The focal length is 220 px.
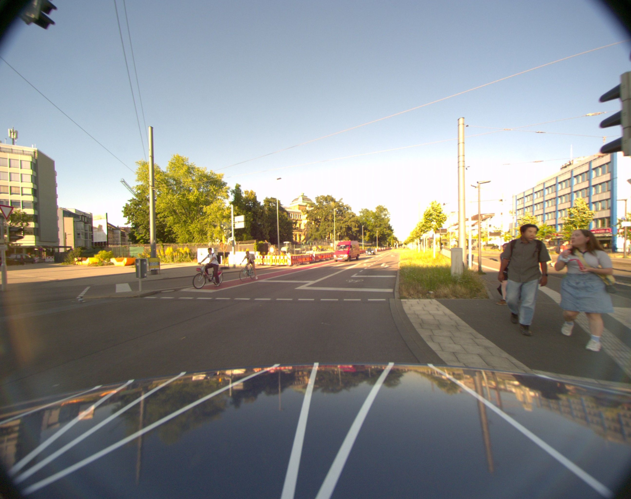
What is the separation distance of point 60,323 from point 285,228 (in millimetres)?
63297

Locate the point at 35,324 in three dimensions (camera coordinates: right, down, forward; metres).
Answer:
(-6.97, 1.80, 5.49)

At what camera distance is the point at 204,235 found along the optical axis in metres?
48.3

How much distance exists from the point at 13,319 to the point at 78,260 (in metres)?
34.4

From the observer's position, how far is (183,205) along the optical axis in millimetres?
45119

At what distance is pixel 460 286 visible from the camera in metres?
7.33

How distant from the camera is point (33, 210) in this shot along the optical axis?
54144 mm

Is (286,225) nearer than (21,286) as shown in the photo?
No

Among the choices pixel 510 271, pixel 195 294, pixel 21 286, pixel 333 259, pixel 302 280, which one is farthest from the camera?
pixel 333 259

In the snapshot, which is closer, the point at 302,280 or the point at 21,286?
the point at 302,280

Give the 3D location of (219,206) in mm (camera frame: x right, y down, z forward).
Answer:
(-19019, -8878, 43389)

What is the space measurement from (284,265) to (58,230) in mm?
80613

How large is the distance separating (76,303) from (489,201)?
2015 cm

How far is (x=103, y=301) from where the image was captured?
7.86 metres

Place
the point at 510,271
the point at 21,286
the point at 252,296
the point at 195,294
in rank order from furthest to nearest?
the point at 21,286 → the point at 195,294 → the point at 252,296 → the point at 510,271

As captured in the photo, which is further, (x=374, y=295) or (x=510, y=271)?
(x=374, y=295)

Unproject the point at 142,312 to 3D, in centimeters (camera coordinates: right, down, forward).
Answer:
(-499, 174, 636)

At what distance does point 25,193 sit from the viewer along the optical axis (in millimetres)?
53620

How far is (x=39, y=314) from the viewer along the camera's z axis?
256 inches

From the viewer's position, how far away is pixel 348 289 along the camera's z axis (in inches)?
339

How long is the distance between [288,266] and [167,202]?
107 feet

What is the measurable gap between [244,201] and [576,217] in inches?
2289

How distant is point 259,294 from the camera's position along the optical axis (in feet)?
27.9
